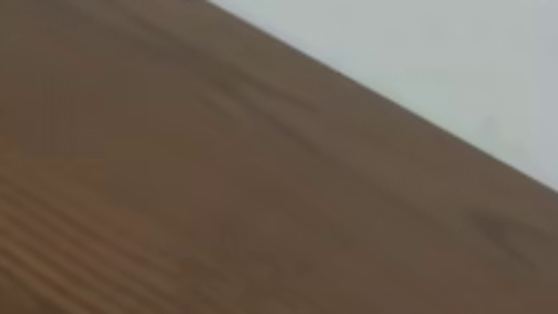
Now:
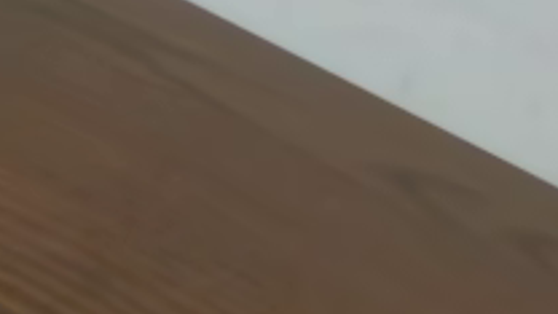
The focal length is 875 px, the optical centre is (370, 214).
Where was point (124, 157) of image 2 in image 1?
[218, 191]
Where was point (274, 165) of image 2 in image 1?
[361, 204]
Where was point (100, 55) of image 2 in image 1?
[195, 90]
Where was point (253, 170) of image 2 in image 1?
[340, 209]
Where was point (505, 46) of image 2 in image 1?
out of view
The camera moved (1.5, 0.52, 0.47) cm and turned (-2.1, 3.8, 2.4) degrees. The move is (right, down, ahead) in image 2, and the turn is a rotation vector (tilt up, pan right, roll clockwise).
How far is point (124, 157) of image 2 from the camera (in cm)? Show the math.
In image 1: (218, 191)
Lens distortion: small
Without the rotation = (218, 191) rotated by (2.1, -3.8, -2.4) degrees = (156, 166)
Parallax in x = 156 − 124 = 32 px
Pixels from centre = 156 − 370 = -214 px
Depth = (focal length × move right − pixels from centre × move ahead) / parallax = (875 × 1.5 − (-214) × 0.47) / 32 = (1312.5 − (-100.58)) / 32 = 1413.08 / 32 = 44.2 cm
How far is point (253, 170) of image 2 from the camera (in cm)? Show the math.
In image 1: (340, 209)
Lens distortion: small
Without the rotation = (340, 209) rotated by (2.1, -3.8, -2.4) degrees = (281, 179)
Parallax in x = 281 − 253 = 28 px
Pixels from centre = 281 − 370 = -89 px
Depth = (focal length × move right − pixels from centre × move ahead) / parallax = (875 × 1.5 − (-89) × 0.47) / 28 = (1312.5 − (-41.83)) / 28 = 1354.33 / 28 = 48.4 cm
